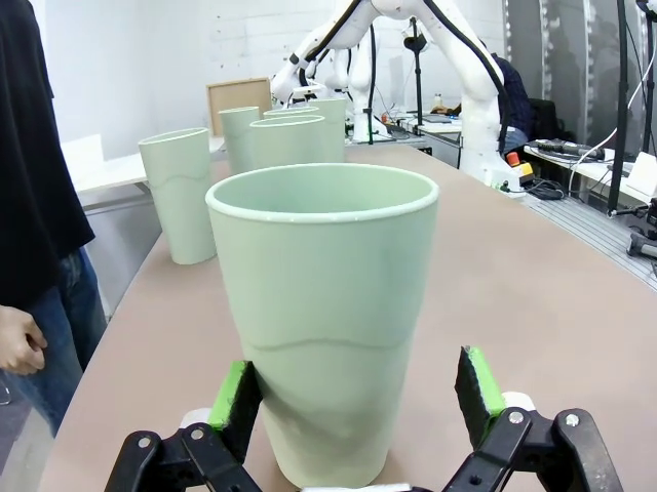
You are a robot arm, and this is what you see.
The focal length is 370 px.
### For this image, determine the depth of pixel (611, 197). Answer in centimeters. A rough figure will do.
64cm

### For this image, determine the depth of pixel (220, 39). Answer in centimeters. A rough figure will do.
313cm

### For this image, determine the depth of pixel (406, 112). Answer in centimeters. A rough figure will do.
297cm

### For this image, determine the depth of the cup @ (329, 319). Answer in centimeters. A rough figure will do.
10cm

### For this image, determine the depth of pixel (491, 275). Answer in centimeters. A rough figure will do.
38cm

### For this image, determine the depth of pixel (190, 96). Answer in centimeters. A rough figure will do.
328cm

